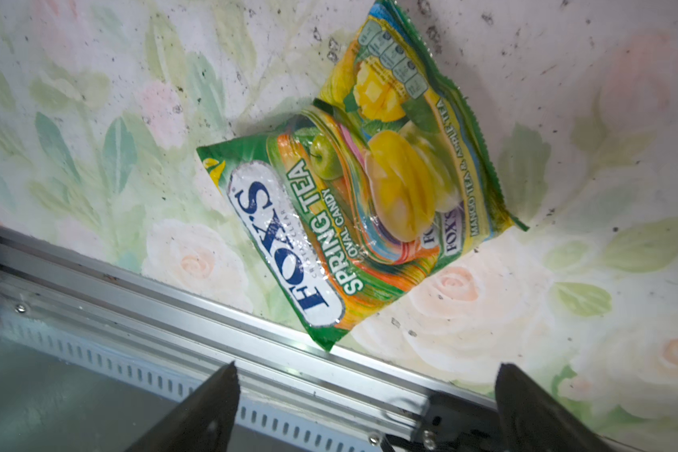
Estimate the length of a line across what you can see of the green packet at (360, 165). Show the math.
Physical size ≈ 13.1 cm
Endpoints: (250, 235), (465, 101)
Apparent size = √((465 - 250)² + (235 - 101)²) = 253 px
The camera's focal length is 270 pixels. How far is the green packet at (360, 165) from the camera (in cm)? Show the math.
Depth = focal length · physical size / apparent size = 270 · 13.1 / 253 = 14.0 cm
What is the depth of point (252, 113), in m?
0.168
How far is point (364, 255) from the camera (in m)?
0.134
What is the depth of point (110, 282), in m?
0.234
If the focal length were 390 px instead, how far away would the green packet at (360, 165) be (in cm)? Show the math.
Depth = focal length · physical size / apparent size = 390 · 13.1 / 253 = 20.2 cm
